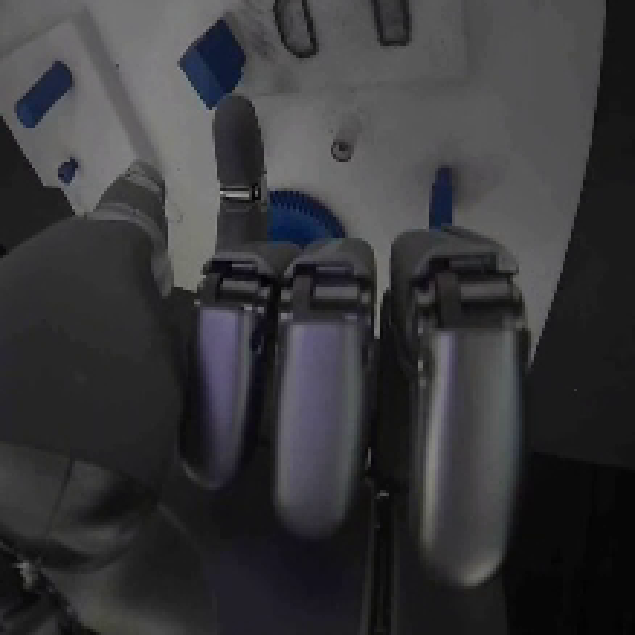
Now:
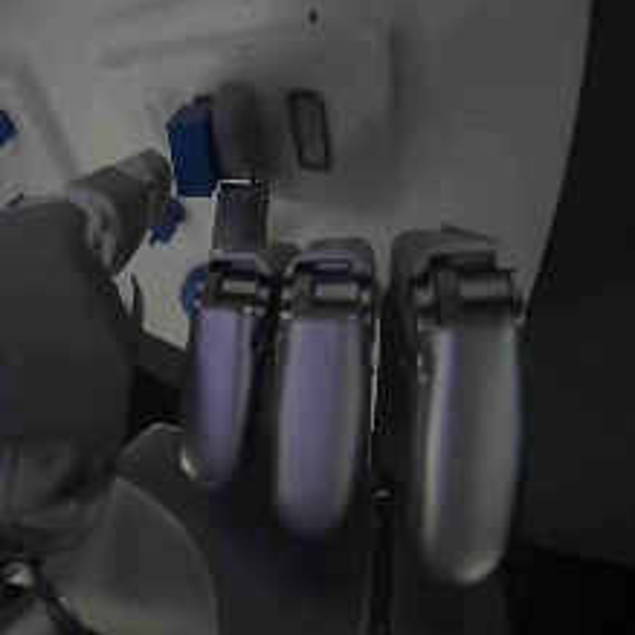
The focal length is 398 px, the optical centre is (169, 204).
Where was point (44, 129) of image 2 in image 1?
[105, 72]
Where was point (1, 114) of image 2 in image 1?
[57, 66]
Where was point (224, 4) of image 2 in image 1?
out of view
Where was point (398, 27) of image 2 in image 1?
out of view
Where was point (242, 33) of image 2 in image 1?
out of view
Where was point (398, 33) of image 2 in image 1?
out of view
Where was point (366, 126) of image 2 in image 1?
out of view
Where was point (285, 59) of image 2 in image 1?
out of view
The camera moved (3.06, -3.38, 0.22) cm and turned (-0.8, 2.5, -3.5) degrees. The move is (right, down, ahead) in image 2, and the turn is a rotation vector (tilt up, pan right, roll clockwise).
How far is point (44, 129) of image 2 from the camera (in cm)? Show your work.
Match in image 1: (105, 72)
Lens distortion: too large to triangulate
Depth ≈ 23.3 cm
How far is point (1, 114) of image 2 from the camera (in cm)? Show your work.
Match in image 1: (57, 66)
Lens distortion: too large to triangulate
Depth ≈ 23.7 cm
